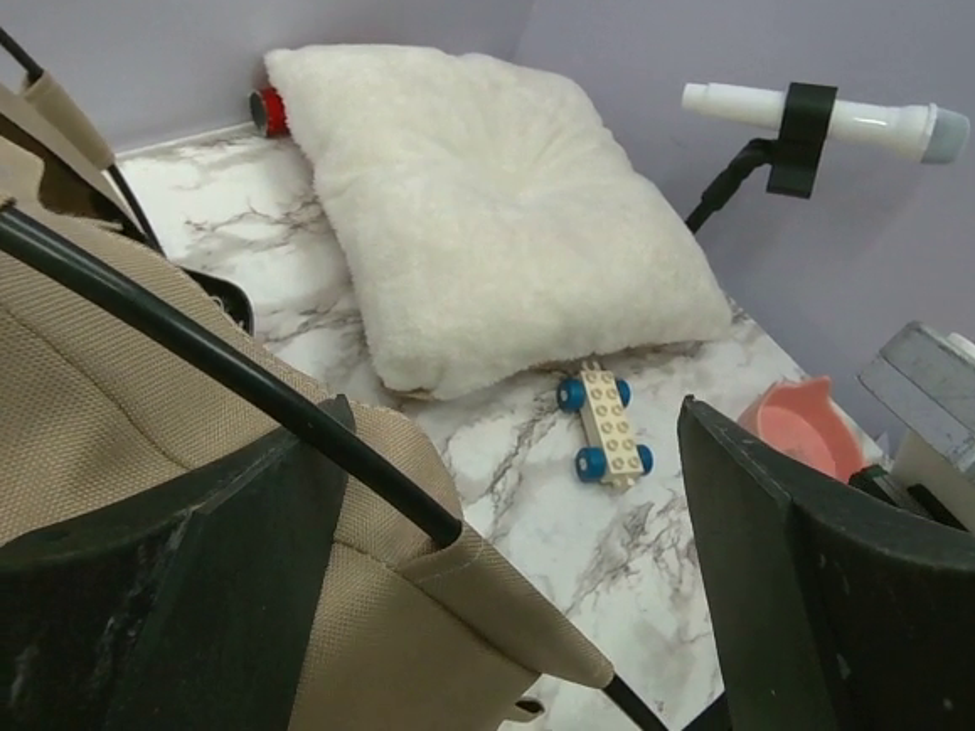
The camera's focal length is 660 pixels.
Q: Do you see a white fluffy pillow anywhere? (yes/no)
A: yes
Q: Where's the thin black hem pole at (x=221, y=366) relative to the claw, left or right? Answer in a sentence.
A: I'd say left.
